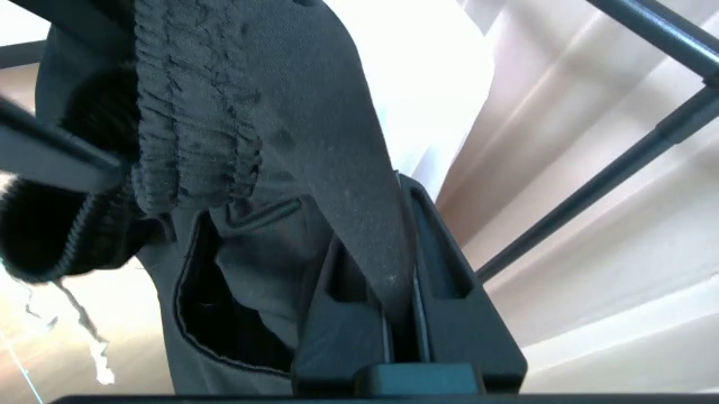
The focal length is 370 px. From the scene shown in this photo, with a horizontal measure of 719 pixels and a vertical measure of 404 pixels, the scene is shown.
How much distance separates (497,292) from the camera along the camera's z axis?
0.81 metres

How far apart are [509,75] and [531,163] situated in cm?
14.8

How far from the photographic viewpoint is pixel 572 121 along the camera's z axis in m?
0.51

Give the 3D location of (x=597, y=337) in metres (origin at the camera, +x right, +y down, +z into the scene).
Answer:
(0.464, 0.266, 0.691)

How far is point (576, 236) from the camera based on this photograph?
609mm

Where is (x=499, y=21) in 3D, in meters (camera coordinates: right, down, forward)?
(0.199, -0.249, 0.503)

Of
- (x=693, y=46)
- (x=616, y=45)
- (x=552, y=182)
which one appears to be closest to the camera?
(x=693, y=46)

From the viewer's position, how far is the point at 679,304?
0.54m

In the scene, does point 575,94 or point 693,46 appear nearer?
point 693,46

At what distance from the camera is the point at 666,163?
46.6cm

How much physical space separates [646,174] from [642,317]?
27.1cm

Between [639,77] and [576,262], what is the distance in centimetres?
33.3

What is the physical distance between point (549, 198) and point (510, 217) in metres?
0.09

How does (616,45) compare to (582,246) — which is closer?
(616,45)

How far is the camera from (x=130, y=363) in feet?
3.31

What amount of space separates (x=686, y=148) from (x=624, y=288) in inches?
10.55

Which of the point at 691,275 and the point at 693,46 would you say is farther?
the point at 691,275

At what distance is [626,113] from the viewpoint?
463 mm

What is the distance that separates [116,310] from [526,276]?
1.13m

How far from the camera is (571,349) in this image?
753 millimetres

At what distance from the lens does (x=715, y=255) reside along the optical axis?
48.0 cm

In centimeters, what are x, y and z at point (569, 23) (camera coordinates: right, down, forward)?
(26.4, -22.0, 44.6)

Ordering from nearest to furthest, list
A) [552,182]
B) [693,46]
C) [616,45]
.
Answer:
[693,46] → [616,45] → [552,182]
